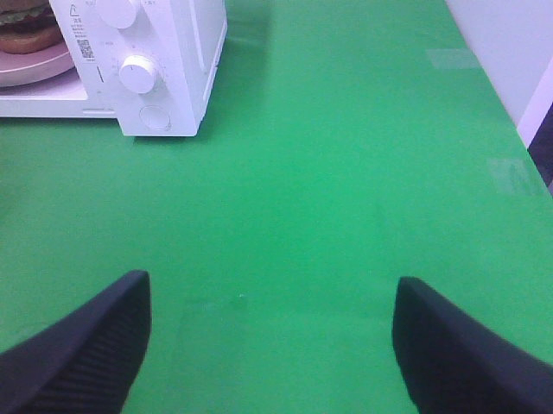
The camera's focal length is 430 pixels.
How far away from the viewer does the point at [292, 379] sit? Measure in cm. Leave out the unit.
34.8
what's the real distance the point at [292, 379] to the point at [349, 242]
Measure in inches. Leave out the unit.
5.8
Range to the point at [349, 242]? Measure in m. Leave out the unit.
0.437
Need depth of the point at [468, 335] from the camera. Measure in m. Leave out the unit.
0.092
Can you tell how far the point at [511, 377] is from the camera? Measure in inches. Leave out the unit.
3.0
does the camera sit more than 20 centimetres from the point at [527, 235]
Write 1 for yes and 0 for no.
1
